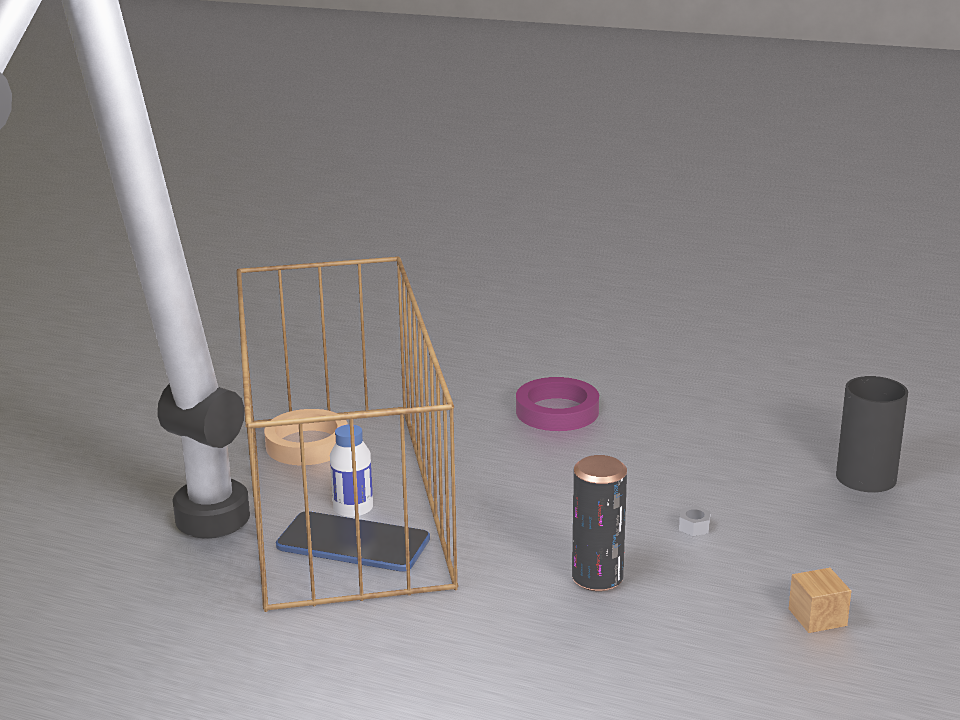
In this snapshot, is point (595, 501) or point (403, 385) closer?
point (595, 501)

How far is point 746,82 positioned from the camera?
3335 millimetres

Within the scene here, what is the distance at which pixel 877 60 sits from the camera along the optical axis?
352.2cm

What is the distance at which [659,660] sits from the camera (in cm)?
132.0

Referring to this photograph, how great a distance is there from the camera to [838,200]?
2534mm

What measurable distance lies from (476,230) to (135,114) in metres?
1.162

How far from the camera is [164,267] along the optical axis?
1.377 m

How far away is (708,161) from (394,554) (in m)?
1.518

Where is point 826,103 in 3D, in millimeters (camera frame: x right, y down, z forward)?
(782, -579, 3150)

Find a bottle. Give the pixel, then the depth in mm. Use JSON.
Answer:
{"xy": [345, 475], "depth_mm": 1541}

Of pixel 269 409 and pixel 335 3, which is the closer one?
pixel 269 409

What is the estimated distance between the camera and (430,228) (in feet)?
7.960

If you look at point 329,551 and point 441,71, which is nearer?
point 329,551

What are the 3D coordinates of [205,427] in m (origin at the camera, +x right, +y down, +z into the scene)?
(-0.287, 0.071, 1.461)

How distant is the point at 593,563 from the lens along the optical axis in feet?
4.613

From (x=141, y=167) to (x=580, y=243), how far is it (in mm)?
1139

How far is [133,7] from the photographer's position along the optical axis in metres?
4.287

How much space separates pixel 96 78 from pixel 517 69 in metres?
2.309
